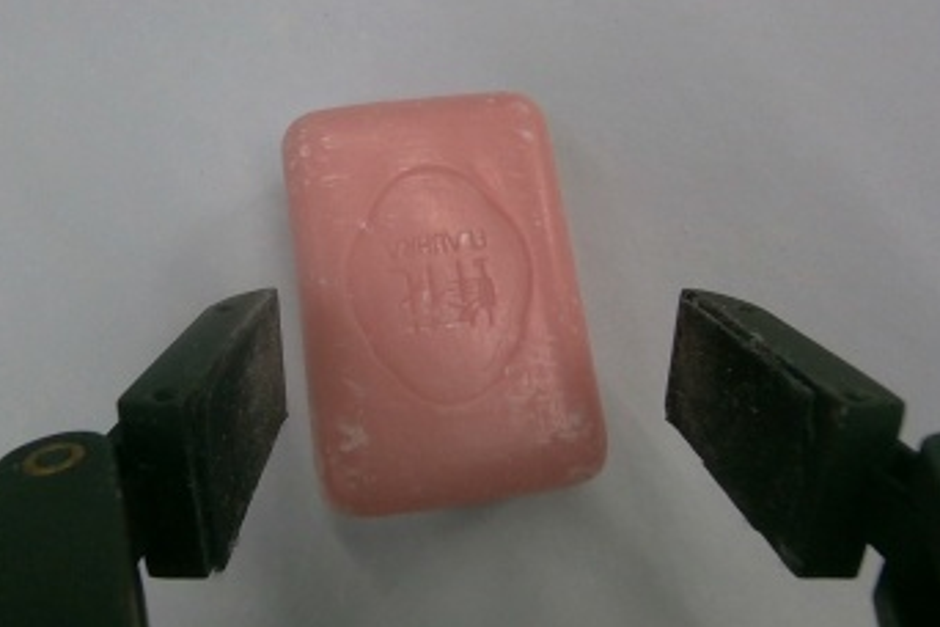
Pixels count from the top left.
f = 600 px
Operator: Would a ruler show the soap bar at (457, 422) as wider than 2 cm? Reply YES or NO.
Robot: YES
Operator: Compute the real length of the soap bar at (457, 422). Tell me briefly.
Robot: It measures roughly 7.2 cm.
